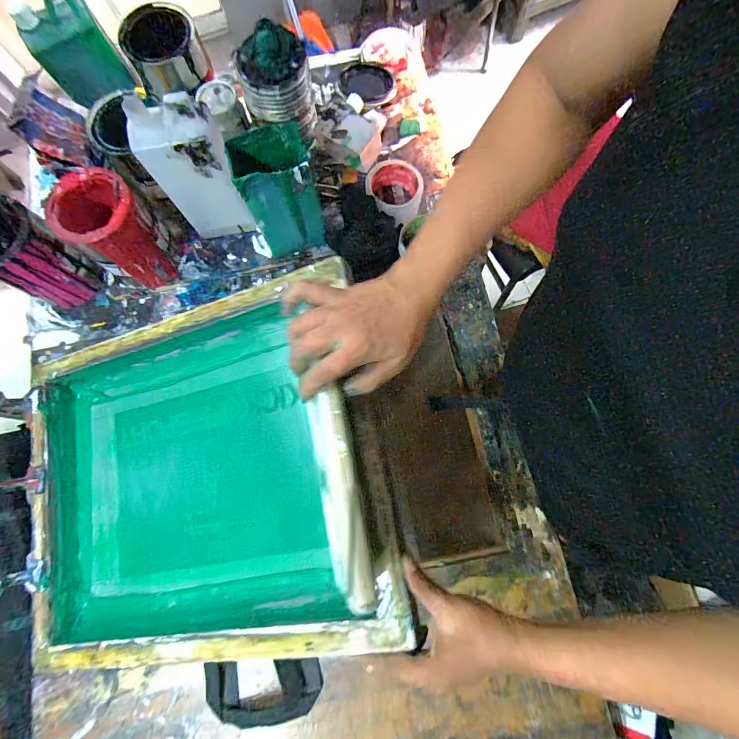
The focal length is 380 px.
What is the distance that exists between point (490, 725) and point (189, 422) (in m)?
0.559

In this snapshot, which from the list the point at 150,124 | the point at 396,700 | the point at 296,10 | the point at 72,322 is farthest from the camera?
the point at 296,10

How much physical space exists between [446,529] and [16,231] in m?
0.751

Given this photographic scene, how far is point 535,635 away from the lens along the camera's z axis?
0.345 metres

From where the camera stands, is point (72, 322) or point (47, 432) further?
point (72, 322)

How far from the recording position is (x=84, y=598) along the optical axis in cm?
49.4

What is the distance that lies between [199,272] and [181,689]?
1.997ft

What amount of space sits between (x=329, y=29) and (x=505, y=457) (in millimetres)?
1948

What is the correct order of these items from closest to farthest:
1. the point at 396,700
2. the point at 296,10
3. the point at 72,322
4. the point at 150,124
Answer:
the point at 150,124 → the point at 396,700 → the point at 72,322 → the point at 296,10

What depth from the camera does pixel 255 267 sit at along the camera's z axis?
2.082ft

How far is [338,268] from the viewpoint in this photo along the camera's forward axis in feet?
1.410

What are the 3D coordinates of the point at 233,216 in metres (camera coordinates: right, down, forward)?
(-0.217, -0.244, 0.609)

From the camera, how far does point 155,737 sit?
51.1 cm

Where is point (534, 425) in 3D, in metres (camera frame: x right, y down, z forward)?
(0.237, 0.080, 0.547)

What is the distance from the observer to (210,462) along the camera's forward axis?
1.668 feet

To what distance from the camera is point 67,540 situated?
52.2cm

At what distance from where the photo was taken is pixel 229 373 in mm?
504

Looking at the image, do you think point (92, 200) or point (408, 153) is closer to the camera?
point (92, 200)

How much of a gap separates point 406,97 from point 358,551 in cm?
75.4

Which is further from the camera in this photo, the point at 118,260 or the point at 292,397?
the point at 118,260

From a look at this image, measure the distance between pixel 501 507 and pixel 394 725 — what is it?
1.041ft

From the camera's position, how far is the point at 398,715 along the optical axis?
0.510m

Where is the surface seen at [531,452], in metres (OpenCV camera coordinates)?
(0.232, 0.119, 0.545)
